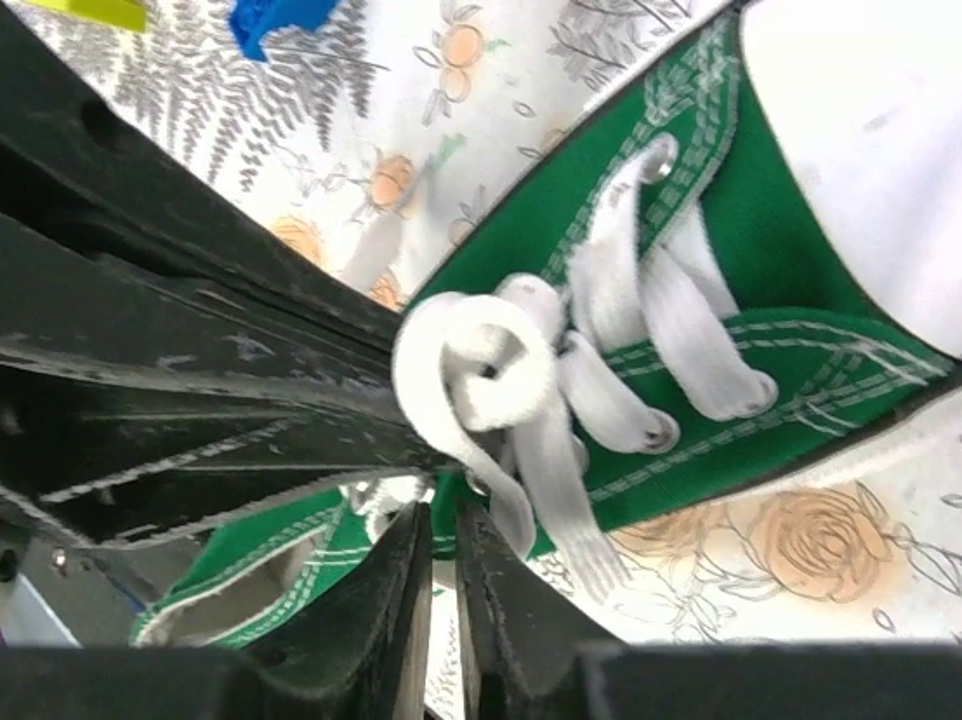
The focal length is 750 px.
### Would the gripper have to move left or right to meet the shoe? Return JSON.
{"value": "right"}

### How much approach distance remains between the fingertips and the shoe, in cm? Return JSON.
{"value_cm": 1.5}

